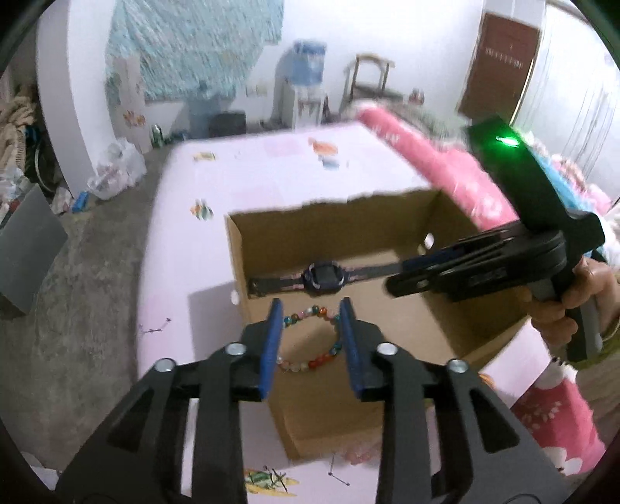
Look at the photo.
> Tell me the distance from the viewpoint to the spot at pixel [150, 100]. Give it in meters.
1.188 m
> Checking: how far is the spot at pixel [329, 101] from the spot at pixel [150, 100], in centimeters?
147.5 cm
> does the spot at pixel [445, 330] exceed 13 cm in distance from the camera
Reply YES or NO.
YES
